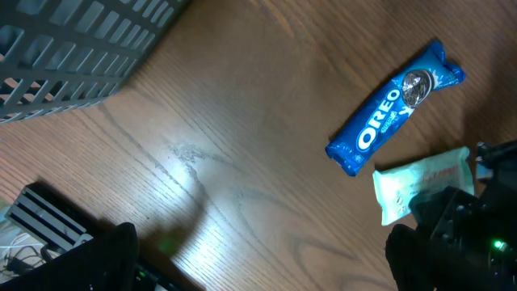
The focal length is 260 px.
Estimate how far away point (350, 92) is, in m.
0.355
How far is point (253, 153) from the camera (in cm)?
37.1
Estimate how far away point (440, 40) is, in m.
0.343
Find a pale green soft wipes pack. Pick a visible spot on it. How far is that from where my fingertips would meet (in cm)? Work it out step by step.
Where the fingertips would meet: pixel (257, 238), depth ≈ 9.5 cm
Pale green soft wipes pack: pixel (421, 178), depth ≈ 35.4 cm
Ahead = object depth − fingertip depth = 35.4 − 9.5 = 25.9 cm
Right of the fingertips ≈ 22.0 cm
Down from the fingertips ≈ 1.0 cm
Total distance = √(ahead² + right² + down²) = √(25.9² + 22.0² + 1.0²) = 34.0 cm
